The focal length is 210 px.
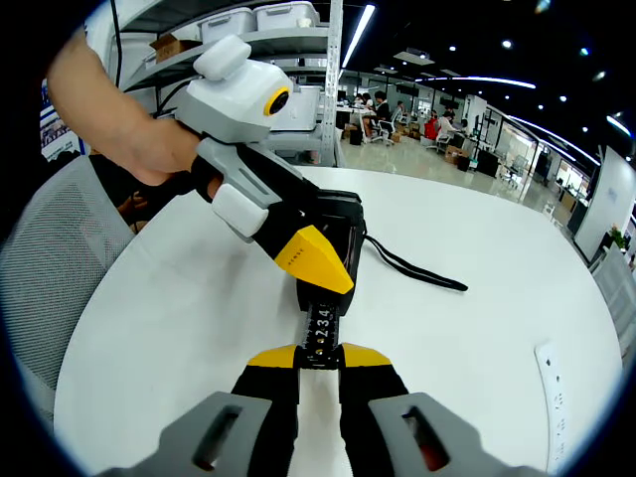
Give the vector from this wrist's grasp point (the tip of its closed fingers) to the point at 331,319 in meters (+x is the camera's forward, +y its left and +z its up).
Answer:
(0.009, -0.002, 0.013)

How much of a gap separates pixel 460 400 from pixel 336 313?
5.22 inches

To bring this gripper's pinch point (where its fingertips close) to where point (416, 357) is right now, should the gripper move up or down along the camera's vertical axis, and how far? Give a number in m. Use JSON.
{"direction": "down", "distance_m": 0.030}

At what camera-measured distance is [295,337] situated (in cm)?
15.6

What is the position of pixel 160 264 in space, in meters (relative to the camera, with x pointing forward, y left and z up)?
(0.203, 0.200, -0.023)

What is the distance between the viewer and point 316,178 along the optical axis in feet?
1.314

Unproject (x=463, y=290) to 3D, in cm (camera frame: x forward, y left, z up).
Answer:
(19.0, -15.7, -4.9)

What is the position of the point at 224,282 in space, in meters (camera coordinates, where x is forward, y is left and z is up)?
(0.194, 0.099, -0.037)

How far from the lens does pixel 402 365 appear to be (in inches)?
5.43

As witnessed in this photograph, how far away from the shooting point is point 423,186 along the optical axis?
1.372ft

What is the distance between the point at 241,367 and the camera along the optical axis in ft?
0.432

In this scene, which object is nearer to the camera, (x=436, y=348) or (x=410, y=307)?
(x=436, y=348)

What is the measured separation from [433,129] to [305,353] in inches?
210.72

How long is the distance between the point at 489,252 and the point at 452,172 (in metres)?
3.765

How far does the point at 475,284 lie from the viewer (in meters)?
0.202

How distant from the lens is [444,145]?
379.1cm

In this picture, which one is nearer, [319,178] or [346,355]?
[346,355]

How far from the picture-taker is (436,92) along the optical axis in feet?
13.104

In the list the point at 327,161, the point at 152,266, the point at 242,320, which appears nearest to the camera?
the point at 242,320

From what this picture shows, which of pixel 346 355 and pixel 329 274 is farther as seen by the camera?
pixel 329 274

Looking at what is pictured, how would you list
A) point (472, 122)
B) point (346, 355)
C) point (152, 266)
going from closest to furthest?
point (346, 355) → point (152, 266) → point (472, 122)

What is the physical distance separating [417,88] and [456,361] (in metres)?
6.440

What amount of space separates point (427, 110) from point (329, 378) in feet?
20.722

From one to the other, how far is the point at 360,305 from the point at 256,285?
0.100 meters

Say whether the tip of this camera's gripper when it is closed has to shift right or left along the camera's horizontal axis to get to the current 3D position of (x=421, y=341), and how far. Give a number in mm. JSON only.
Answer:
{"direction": "right", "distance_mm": 82}

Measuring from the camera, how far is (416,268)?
8.39 inches

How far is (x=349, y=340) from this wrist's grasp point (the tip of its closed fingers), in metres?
0.038
